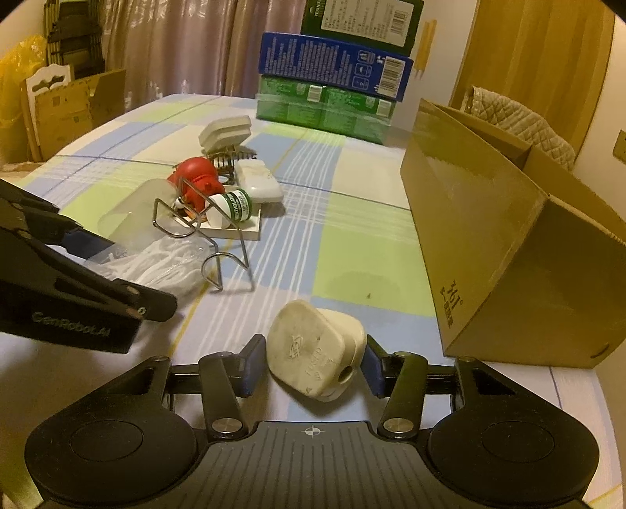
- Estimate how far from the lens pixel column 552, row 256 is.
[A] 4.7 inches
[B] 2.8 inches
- A
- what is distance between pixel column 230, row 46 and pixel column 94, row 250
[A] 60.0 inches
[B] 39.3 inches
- A
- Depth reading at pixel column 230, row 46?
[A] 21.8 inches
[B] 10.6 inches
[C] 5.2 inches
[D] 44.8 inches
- D
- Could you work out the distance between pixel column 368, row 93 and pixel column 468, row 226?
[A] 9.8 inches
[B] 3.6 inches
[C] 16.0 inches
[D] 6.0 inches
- C
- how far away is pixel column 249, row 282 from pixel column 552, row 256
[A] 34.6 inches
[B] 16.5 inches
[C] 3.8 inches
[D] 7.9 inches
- D
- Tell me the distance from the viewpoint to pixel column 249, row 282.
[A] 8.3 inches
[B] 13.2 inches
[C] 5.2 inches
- A
